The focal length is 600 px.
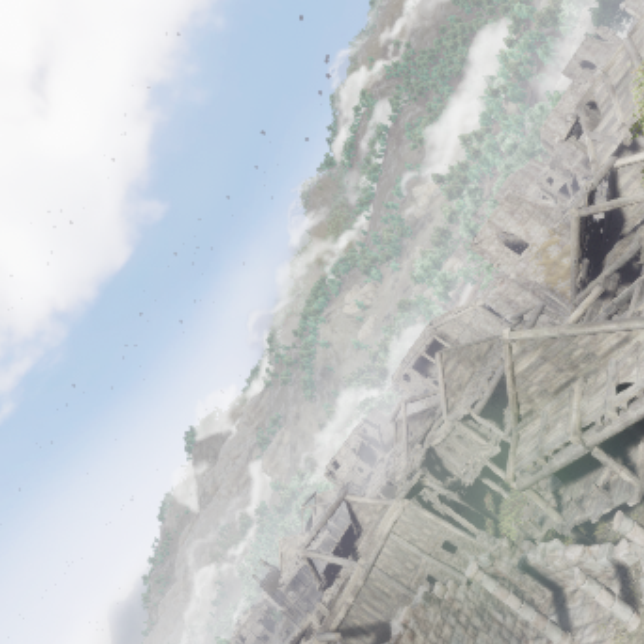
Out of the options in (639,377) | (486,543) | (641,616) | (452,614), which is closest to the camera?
(641,616)

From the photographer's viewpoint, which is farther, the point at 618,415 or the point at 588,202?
the point at 588,202

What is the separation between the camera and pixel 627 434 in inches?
897

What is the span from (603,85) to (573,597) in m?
29.1

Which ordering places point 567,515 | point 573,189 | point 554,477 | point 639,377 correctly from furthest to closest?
point 573,189
point 554,477
point 567,515
point 639,377

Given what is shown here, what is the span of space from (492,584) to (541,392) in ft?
25.6

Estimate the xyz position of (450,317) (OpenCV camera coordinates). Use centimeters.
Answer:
(1426, -40, 6701)

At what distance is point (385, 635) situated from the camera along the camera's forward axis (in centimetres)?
3265

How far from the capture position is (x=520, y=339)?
23.1 m

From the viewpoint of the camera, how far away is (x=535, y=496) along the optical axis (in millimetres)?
24779

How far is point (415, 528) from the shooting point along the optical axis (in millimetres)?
36542

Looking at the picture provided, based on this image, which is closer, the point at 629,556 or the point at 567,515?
the point at 629,556

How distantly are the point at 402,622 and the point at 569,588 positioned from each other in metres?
6.56

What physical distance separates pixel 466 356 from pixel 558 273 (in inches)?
595

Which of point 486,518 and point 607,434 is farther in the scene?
point 486,518

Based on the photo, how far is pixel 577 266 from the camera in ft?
100

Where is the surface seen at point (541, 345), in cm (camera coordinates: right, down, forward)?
(823, 92, 2283)

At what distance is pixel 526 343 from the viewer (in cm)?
2317

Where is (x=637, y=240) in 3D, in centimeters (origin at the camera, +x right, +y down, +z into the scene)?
(1462, -374, 2845)

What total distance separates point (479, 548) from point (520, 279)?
27604mm

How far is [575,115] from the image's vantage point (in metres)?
39.0

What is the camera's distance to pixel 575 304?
3166 cm

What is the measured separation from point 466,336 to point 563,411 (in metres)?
44.2
